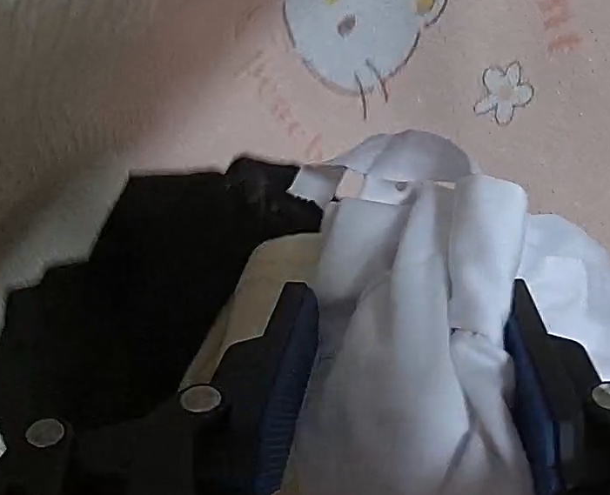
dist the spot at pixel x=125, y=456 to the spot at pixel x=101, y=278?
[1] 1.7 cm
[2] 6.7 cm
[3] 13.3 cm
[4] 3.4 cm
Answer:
[3]
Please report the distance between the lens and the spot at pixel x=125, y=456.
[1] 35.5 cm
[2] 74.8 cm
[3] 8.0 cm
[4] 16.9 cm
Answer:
[3]
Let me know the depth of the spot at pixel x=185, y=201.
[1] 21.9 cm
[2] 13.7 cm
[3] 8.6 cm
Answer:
[1]
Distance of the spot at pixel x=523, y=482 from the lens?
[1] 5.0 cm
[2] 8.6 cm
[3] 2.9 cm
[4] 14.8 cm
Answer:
[2]
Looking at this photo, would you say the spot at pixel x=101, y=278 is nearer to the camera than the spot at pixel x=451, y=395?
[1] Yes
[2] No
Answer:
[2]
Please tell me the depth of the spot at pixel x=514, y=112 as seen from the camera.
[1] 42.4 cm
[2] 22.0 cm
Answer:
[1]
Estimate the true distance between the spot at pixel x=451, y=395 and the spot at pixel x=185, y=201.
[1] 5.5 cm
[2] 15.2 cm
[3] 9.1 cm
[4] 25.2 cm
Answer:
[2]
